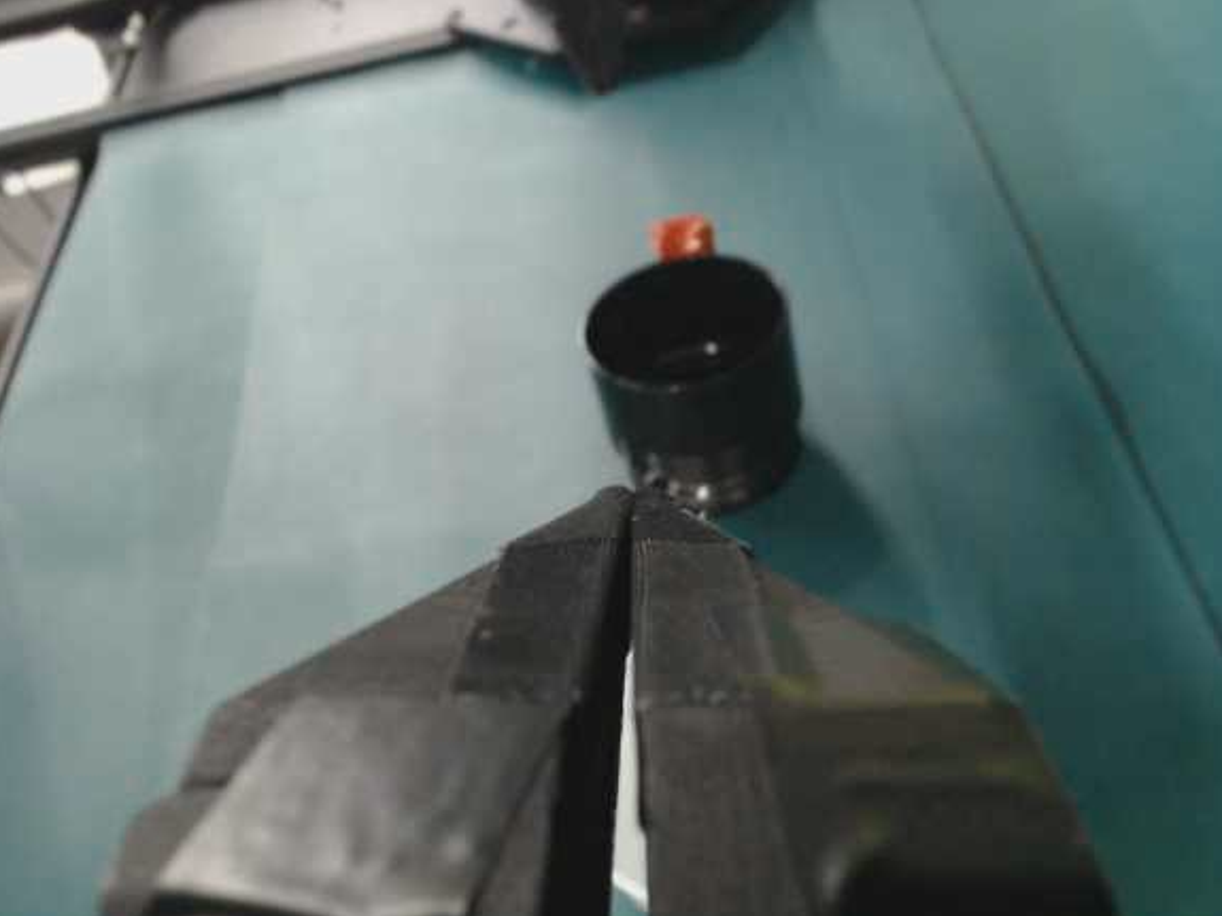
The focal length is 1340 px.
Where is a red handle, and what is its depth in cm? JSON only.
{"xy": [681, 234], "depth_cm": 51.7}
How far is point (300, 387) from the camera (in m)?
0.578
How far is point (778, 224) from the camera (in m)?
0.596
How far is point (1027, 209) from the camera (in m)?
0.569
